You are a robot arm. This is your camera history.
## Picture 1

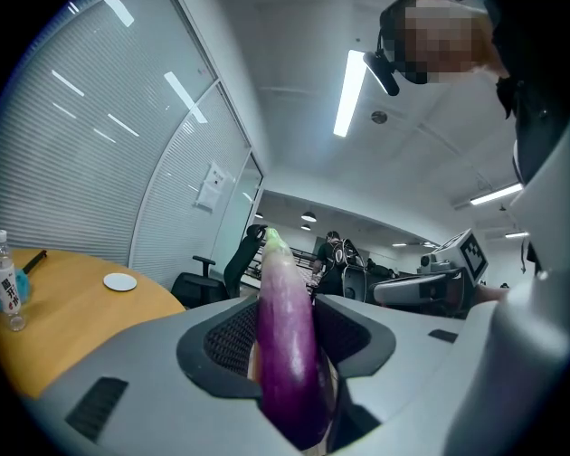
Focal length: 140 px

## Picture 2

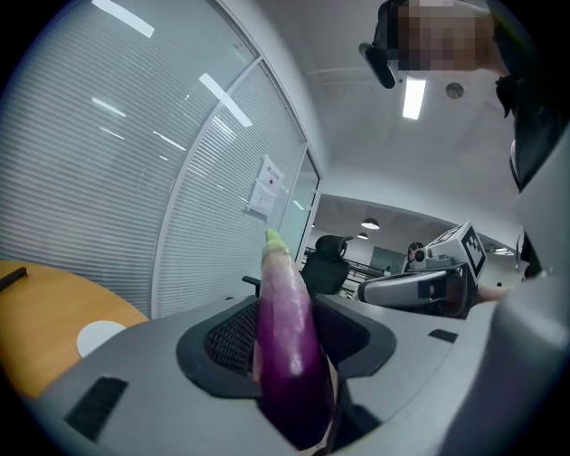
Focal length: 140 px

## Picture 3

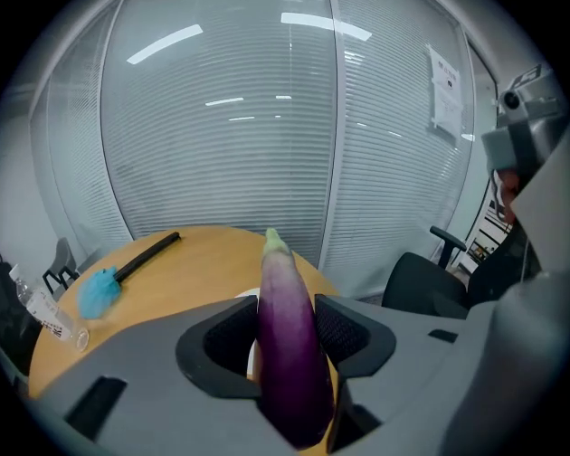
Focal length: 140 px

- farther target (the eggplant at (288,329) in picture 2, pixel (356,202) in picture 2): pixel (356,202) in picture 2
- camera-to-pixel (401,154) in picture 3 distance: 0.46m
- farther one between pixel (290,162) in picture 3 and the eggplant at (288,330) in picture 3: pixel (290,162) in picture 3
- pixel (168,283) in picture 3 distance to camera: 0.27m
